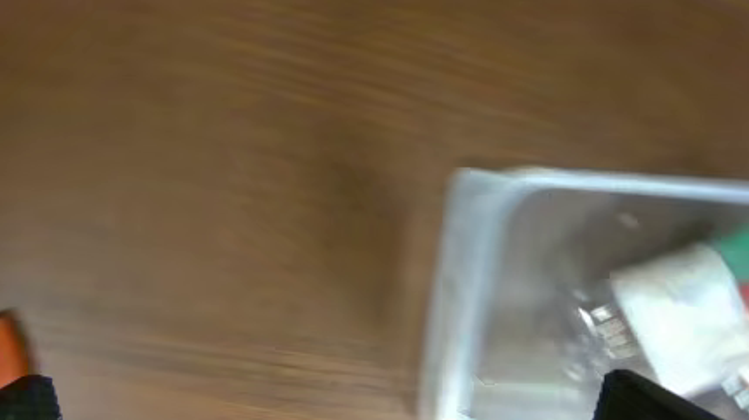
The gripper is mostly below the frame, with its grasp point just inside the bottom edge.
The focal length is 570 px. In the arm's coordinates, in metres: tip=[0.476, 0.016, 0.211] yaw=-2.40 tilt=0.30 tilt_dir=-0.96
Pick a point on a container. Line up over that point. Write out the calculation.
Container: at (546, 227)
Spot straight below the gripper: (315, 200)
Gap right in the image: about 0.132 m
Gap up in the image: about -0.015 m
Image right, in the arm's axes = (cos(yaw), sin(yaw)) = (cos(-2.40), sin(-2.40)) = (-0.737, -0.675)
Image up, in the arm's axes = (-sin(yaw), cos(yaw)) = (0.675, -0.737)
Move = gap right * image right + gap up * image up = 0.132 * (-0.737, -0.675) + (-0.015) * (0.675, -0.737) = (-0.107, -0.078) m
Goal = tip + move = (0.476, 0.016) + (-0.107, -0.078) = (0.369, -0.062) m
Distance to move = sqrt((-0.107)^2 + (-0.078)^2) = 0.132 m
Lined up before moving (within 0.02 m)? 0.132 >= 0.02, so no
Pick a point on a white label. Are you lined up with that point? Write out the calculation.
White label: at (676, 295)
Spot straight below the gripper: (315, 200)
Gap right in the image: about 0.183 m
Gap up in the image: about -0.042 m
Image right, in the arm's axes = (cos(yaw), sin(yaw)) = (cos(-2.40), sin(-2.40)) = (-0.737, -0.675)
Image up, in the arm's axes = (-sin(yaw), cos(yaw)) = (0.675, -0.737)
Move = gap right * image right + gap up * image up = 0.183 * (-0.737, -0.675) + (-0.042) * (0.675, -0.737) = (-0.163, -0.093) m
Goal = tip + move = (0.476, 0.016) + (-0.163, -0.093) = (0.313, -0.077) m
Distance to move = sqrt((-0.163)^2 + (-0.093)^2) = 0.188 m
Lined up (within 0.02 m)? 0.188 >= 0.02, so no
